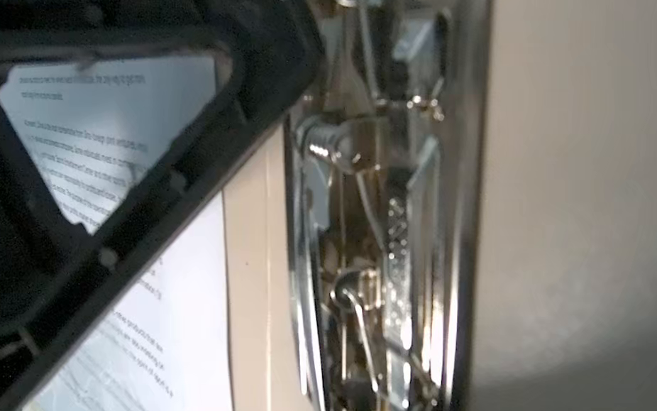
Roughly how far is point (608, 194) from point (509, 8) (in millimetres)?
25

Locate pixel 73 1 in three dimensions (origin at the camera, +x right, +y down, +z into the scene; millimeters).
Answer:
(-41, -30, 76)

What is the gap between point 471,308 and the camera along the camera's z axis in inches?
2.91

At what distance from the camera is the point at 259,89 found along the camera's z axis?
86 millimetres

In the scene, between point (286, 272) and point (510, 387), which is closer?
point (510, 387)

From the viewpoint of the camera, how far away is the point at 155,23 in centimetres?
8.2

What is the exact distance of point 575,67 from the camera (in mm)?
56

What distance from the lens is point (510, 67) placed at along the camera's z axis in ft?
0.204

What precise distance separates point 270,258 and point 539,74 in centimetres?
7.3

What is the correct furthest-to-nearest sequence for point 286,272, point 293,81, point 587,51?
point 286,272 → point 293,81 → point 587,51

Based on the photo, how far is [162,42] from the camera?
0.271 ft

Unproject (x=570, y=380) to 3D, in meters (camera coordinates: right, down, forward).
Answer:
(0.033, 0.022, 0.064)

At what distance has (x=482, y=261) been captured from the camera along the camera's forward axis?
0.233 ft

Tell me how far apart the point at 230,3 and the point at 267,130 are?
0.070ft

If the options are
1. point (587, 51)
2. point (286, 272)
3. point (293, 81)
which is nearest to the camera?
point (587, 51)

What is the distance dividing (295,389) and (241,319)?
0.079ft

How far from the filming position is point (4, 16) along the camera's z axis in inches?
2.91

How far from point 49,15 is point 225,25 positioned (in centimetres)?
2.8

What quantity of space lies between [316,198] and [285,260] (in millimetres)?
23

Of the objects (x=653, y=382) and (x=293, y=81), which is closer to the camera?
(x=653, y=382)

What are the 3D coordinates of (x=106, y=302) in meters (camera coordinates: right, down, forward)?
(-0.037, 0.015, 0.078)

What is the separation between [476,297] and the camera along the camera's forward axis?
0.073m
